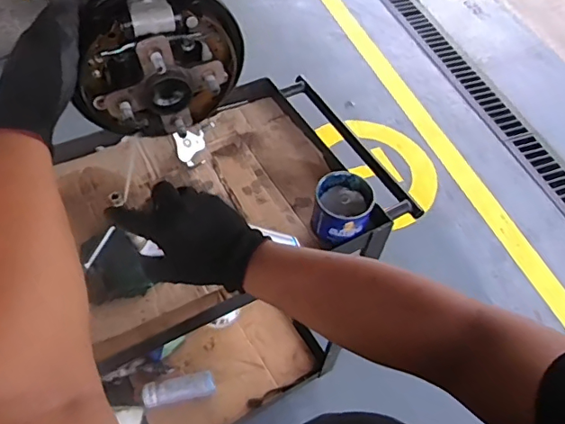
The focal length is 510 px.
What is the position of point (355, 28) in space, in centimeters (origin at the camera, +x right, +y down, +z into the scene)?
(39.4, -98.7, 273.1)

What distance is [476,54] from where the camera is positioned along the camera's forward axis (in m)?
2.62

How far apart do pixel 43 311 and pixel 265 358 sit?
1.30 m

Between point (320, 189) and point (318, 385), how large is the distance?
0.83 metres

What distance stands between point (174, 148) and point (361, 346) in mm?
633

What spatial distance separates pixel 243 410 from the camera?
147.5cm

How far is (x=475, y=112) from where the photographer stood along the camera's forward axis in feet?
7.76

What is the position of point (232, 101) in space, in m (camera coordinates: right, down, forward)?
(-0.111, -0.246, 1.128)

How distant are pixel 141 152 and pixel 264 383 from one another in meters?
0.84

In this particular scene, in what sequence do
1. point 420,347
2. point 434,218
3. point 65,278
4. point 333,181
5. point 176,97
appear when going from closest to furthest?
point 65,278 → point 420,347 → point 176,97 → point 333,181 → point 434,218

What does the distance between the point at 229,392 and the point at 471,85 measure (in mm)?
1868

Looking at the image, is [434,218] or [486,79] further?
[486,79]

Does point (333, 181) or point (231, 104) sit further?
point (231, 104)

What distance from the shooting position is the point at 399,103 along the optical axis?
236.0cm

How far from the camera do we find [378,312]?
0.49 metres

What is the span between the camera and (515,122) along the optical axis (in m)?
2.34

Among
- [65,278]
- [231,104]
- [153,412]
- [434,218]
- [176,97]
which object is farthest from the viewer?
[434,218]

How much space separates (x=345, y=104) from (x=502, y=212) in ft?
2.77

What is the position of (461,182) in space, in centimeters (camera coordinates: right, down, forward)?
(75.3, -12.5, 213.1)

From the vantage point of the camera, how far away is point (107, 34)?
1.733 feet

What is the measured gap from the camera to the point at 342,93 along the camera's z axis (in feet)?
8.16

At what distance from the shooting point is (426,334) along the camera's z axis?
1.523 ft

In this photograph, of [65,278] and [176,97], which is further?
[176,97]
